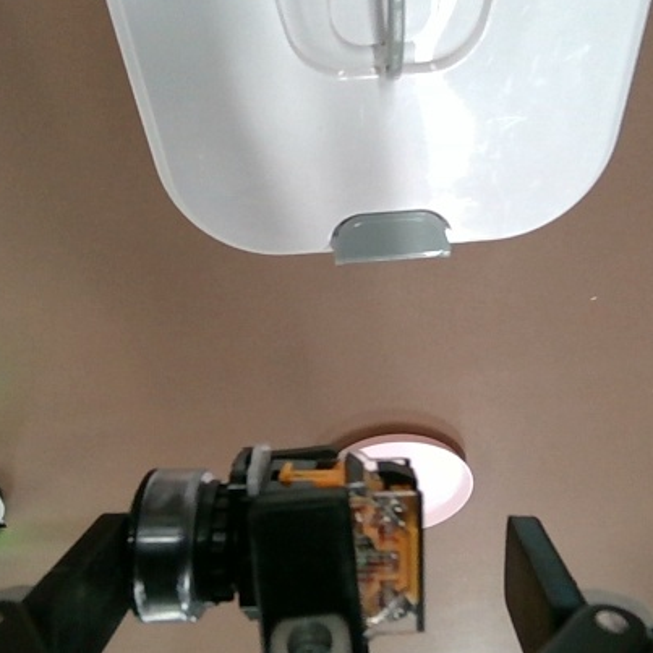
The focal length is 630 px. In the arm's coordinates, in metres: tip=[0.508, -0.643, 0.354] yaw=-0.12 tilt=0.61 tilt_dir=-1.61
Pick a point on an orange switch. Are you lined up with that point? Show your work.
Orange switch: pixel (391, 540)
Spot straight below the gripper: (314, 180)
Offset right in the picture ~ 0.018 m
Offset up in the picture ~ 0.007 m, after correcting for the viewing angle (in raw pixels, the point is below the landing spot)
Picture right, in the arm's axes = (cos(yaw), sin(yaw)) = (cos(-0.12), sin(-0.12)) = (0.993, -0.120)
Picture up, in the arm's axes = (-sin(yaw), cos(yaw)) = (0.120, 0.993)
Move = offset right * picture right + offset up * picture up = 0.018 * (0.993, -0.120) + 0.007 * (0.120, 0.993) = (0.019, 0.005) m
New position = tip + move = (0.508, -0.643) + (0.019, 0.005) = (0.527, -0.638) m
Distance to move = sqrt(0.019**2 + 0.005**2) = 0.01965 m
Lined up (within 0.02 m)? 0.01965 < 0.02, so yes
